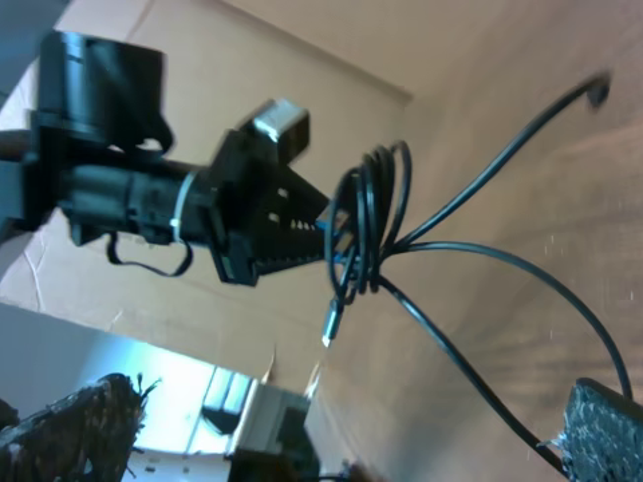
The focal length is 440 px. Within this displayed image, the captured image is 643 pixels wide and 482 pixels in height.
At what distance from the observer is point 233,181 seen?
27.8 centimetres

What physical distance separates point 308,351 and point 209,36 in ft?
2.405

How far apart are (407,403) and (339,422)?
0.734 ft

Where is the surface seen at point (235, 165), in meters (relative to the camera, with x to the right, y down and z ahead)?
(-0.054, -0.048, 0.280)

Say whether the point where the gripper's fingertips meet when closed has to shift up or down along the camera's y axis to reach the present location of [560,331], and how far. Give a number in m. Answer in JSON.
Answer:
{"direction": "down", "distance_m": 0.027}

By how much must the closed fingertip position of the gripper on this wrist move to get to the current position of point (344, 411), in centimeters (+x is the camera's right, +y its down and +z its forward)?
(2.9, 22.0, 55.4)

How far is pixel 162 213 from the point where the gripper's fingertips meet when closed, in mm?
223

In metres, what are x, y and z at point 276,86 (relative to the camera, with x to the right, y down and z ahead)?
(-0.100, -0.355, 1.006)

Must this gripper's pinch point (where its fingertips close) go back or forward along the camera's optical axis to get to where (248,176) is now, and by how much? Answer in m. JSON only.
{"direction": "forward", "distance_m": 0.189}

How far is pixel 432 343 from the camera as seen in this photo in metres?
0.458

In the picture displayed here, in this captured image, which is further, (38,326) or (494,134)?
(38,326)

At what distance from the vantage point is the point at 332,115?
102.9cm

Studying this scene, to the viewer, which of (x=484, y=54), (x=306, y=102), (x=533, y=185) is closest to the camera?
(x=533, y=185)

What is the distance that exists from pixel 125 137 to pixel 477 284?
12.69 inches

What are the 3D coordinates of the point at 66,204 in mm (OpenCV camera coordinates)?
(-164, -24, 295)

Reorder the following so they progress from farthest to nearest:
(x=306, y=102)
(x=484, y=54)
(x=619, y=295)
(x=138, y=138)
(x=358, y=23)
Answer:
(x=306, y=102), (x=358, y=23), (x=484, y=54), (x=138, y=138), (x=619, y=295)

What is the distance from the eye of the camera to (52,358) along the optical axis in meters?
1.871

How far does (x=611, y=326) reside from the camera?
9.61 inches

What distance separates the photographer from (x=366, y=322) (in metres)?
0.704

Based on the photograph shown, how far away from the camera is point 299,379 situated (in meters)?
0.953

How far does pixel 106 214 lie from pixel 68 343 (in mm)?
1874

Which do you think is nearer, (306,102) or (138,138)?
(138,138)

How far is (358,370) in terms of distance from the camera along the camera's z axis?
65.5 centimetres

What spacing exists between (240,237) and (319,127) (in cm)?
79.2

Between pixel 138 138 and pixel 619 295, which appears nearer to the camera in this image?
pixel 619 295

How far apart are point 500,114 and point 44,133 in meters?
0.447

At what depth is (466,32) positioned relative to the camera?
752 mm
